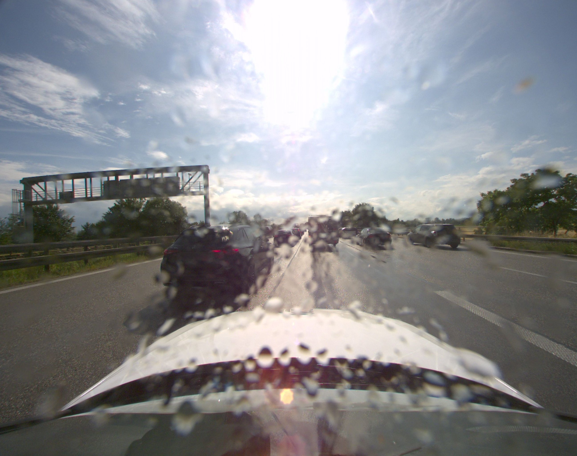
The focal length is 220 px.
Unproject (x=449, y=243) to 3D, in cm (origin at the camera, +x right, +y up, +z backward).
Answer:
(962, -103, -1323)

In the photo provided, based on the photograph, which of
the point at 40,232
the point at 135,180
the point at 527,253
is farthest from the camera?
the point at 40,232

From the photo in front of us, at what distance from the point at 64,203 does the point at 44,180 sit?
2847 mm

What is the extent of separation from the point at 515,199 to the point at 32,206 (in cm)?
4929

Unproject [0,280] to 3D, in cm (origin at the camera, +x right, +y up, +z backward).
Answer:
(-834, -152, -617)

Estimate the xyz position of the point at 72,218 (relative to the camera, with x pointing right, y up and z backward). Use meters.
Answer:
(-38.75, 1.33, -38.10)

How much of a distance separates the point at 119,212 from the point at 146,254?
118 ft

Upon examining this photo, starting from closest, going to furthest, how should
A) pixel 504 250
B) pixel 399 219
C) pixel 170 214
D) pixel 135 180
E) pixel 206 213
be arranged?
pixel 504 250, pixel 206 213, pixel 135 180, pixel 170 214, pixel 399 219

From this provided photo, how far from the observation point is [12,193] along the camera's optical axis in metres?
22.4

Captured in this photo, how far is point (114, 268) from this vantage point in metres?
8.97

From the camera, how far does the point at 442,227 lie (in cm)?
1361

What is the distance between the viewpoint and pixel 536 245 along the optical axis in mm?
11717

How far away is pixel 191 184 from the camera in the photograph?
22359 mm

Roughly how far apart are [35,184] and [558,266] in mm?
41596

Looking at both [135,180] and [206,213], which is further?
[135,180]

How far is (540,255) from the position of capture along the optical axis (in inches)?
401

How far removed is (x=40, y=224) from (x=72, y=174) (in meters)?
20.9

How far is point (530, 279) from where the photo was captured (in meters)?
5.73

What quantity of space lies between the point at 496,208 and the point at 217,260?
94.0 ft

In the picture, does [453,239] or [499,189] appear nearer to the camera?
[453,239]

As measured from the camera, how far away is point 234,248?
4.50 metres

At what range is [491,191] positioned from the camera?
858 inches

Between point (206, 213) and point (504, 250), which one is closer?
point (504, 250)
